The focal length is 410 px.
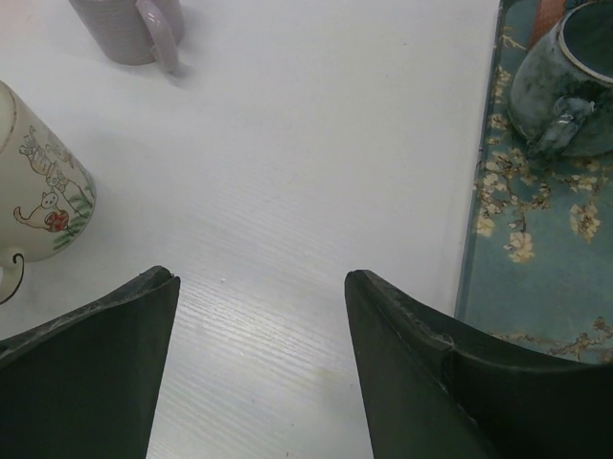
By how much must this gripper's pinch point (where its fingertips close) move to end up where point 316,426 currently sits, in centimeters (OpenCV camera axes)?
(2.3, 11.5, 12.9)

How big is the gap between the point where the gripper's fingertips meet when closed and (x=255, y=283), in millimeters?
171

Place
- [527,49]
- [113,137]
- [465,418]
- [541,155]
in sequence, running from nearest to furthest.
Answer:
[465,418], [541,155], [113,137], [527,49]

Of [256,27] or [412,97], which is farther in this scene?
[256,27]

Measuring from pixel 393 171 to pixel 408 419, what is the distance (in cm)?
28.4

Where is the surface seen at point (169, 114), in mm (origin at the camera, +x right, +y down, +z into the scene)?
(-131, -110, 381)

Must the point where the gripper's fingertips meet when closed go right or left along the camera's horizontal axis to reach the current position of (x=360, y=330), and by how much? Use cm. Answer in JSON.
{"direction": "right", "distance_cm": 3.4}

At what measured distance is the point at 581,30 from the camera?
316 millimetres

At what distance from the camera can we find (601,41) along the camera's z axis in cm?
32.5

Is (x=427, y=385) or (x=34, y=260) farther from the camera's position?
(x=34, y=260)

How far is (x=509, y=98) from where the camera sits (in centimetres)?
34.9

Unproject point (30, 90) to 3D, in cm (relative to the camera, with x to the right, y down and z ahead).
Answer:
(-28.3, -14.3, 39.4)

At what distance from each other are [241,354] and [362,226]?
136 mm

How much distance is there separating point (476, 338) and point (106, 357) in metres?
0.077

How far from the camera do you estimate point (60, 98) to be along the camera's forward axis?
0.390 meters

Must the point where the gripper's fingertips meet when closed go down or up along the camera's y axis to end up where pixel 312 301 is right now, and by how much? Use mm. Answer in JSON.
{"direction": "down", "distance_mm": 37}

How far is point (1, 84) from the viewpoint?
0.838 feet

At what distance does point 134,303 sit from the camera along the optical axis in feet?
0.334

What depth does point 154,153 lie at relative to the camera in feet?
1.194

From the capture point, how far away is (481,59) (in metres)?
0.404

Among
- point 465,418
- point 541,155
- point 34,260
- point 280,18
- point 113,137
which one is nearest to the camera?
point 465,418

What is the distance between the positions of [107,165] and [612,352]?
0.414 metres

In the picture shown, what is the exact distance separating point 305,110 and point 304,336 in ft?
0.669

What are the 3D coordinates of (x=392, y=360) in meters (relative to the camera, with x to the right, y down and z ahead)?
(0.020, 0.031, 0.101)

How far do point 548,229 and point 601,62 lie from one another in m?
0.131

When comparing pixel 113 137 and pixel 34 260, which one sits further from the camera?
pixel 113 137

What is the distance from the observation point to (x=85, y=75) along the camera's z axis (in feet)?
1.318
